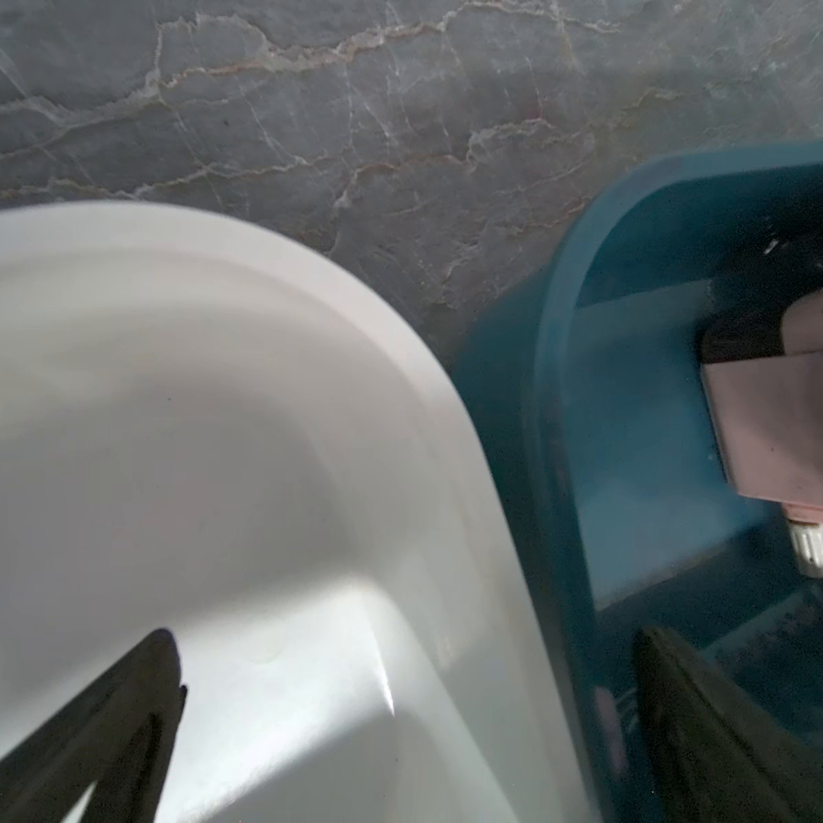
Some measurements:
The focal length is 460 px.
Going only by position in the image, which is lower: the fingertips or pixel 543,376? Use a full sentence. The fingertips are lower in the image.
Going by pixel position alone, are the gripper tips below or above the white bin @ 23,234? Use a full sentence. The gripper tips appear below the white bin @ 23,234 in the image.
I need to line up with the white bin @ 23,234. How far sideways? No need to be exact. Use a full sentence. I need to move sideways to line up with the white bin @ 23,234, and the move is 5 centimetres to the left.
